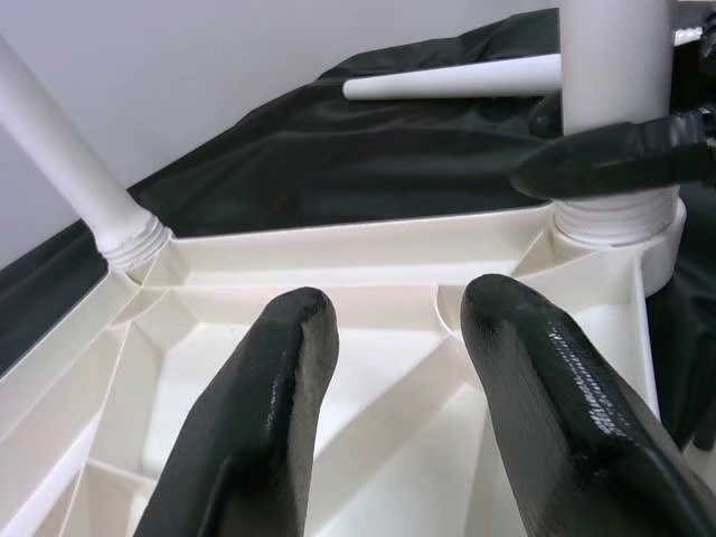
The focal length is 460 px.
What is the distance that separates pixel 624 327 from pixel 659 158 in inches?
2.83

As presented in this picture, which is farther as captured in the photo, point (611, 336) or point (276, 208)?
point (276, 208)

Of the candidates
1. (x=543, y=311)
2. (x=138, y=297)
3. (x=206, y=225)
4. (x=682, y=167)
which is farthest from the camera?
(x=206, y=225)

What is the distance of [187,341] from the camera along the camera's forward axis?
0.953 ft

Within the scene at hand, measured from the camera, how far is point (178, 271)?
1.057 ft

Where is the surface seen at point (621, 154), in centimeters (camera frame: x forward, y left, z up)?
(15.1, -8.7, 3.7)

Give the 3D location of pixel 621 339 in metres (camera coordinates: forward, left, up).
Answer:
(0.180, -0.103, -0.029)

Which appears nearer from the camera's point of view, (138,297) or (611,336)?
(611,336)

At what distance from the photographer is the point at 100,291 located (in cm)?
30.4

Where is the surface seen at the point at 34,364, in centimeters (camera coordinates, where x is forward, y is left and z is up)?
(26.6, 19.3, -5.7)

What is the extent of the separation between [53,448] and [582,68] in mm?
304

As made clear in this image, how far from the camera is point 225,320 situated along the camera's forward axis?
285 mm

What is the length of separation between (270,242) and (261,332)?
214mm

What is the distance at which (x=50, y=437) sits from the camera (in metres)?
0.243

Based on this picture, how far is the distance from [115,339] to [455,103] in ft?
1.170

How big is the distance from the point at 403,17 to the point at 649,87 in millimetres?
759

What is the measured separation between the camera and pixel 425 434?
18.0 centimetres

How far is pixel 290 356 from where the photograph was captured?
6.8cm

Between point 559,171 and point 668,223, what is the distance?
5.5cm

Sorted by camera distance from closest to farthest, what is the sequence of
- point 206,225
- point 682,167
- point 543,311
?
point 543,311 → point 682,167 → point 206,225

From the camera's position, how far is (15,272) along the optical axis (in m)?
0.433

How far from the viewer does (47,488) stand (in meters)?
0.228

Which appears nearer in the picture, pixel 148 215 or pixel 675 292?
pixel 675 292
